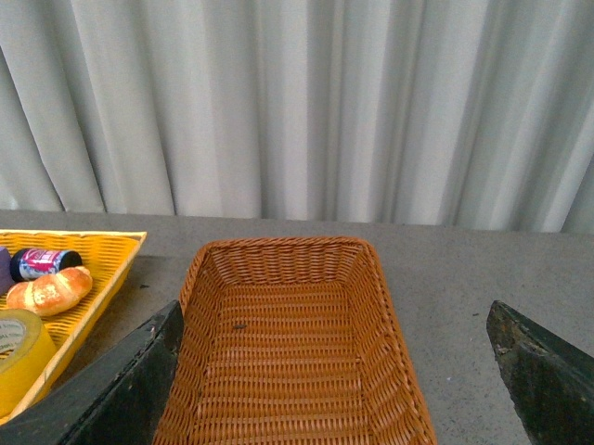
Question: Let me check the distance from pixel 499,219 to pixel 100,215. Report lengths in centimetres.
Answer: Roughly 78.2 centimetres in a straight line.

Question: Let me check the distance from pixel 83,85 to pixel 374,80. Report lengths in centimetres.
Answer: Roughly 49.0 centimetres in a straight line.

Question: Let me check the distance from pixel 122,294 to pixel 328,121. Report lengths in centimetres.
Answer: Roughly 43.8 centimetres in a straight line.

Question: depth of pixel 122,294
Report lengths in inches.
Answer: Depth: 21.1 inches.

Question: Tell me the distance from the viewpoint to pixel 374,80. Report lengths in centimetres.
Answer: Close to 59.3 centimetres.

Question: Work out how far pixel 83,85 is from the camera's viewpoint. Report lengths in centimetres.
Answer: 62.3 centimetres.

